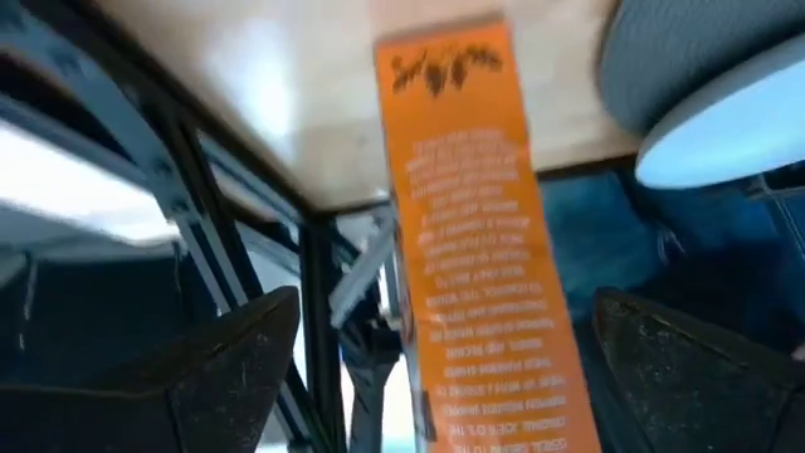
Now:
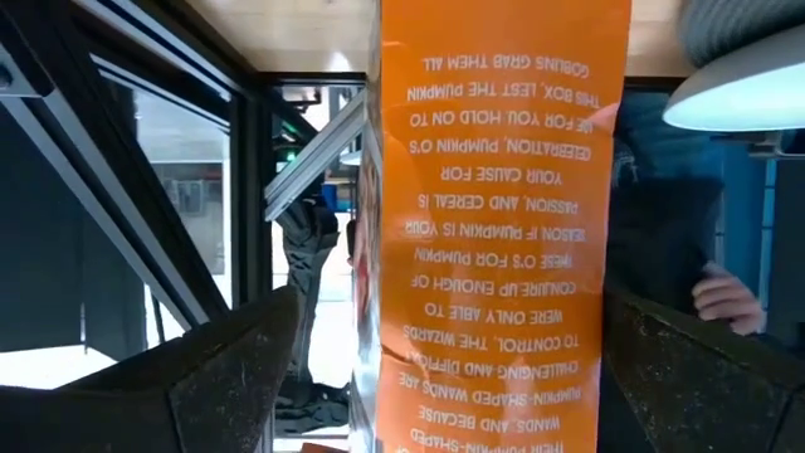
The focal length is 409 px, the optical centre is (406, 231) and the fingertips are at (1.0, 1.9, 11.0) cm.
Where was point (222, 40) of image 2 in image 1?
[293, 189]
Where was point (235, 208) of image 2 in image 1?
[307, 324]
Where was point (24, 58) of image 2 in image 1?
[193, 194]
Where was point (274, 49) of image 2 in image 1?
[327, 189]
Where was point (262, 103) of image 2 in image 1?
[321, 233]
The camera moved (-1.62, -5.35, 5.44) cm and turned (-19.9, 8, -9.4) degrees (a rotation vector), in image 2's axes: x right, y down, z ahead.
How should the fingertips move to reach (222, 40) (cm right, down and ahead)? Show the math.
Same point in image 1: (293, 189)
Lens distortion: small
With the camera's turn undone = (293, 189) rotated by (19.9, -8, 9.4) degrees = (234, 0)
Shift in y = 0 - 40 = -40 px
Pixels from centre = 0 - 231 = -231 px
Depth = (focal length × move down - pixels from centre × move ahead) / shift = (409 × (-5.35) - (-231) × 5.44) / (-40) = (-2188.15 - (-1256.64)) / (-40) = -931.51 / (-40) = 23.3 cm
Right of the camera ≈ -10.6 cm
Down from the camera ≈ -10.9 cm
Offset = (right, down, depth) - fingertips = (-10.6, -10.9, 23.3) - (1.0, 1.9, 11.0) = (-11.6, -12.8, 12.3) cm
Between the fingers? no
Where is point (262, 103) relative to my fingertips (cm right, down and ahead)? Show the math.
Same point in image 1: (321, 233)
Lens distortion: small
With the camera's turn undone = (321, 233) rotated by (19.9, -8, 9.4) degrees = (264, 61)
Shift in y = 61 - 103 = -42 px
Pixels from centre = 61 - 231 = -170 px
Depth = (focal length × move down - pixels from centre × move ahead) / shift = (409 × (-5.35) - (-170) × 5.44) / (-42) = (-2188.15 - (-924.8)) / (-42) = -1263.35 / (-42) = 30.1 cm
Right of the camera = (x - centre x) × depth / focal length = (262 - 406) × 30.1 / 409 = -10.6 cm
Down from the camera = (y - centre y) × depth / focal length = (103 - 231) × 30.1 / 409 = -9.4 cm
Offset = (right, down, depth) - fingertips = (-10.6, -9.4, 30.1) - (1.0, 1.9, 11.0) = (-11.6, -11.3, 19.1) cm
Between the fingers? no
